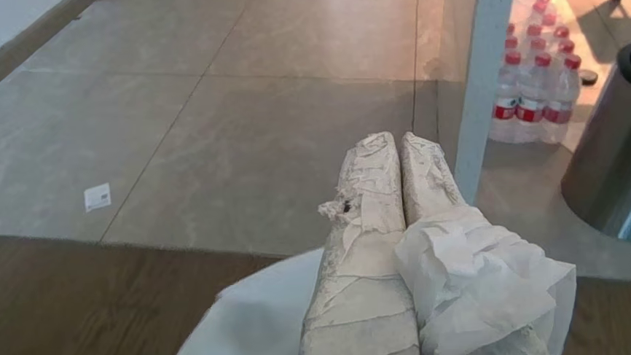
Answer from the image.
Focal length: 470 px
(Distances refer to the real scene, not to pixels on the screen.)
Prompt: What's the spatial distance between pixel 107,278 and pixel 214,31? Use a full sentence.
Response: The segment joining pixel 107,278 and pixel 214,31 has a length of 99.7cm.

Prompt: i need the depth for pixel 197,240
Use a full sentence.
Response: Along the camera's viewing axis, pixel 197,240 is 98.3cm out.

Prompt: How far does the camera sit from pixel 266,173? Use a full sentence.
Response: In camera coordinates, pixel 266,173 has a depth of 110.9cm.

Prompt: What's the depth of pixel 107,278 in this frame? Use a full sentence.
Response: The camera sees pixel 107,278 at a depth of 93.3cm.

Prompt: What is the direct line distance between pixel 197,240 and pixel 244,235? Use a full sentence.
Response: From pixel 197,240 to pixel 244,235 it is 9.6cm.

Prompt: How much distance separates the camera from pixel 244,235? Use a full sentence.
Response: The depth of pixel 244,235 is 98.2cm.

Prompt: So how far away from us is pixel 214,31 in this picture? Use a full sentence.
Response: The estimated depth of pixel 214,31 from the camera is 164.9cm.

